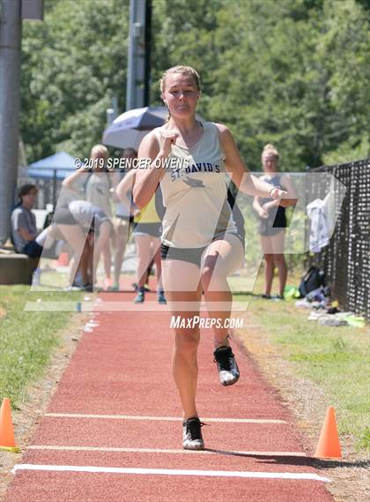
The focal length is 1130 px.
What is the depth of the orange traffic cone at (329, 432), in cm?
650.0
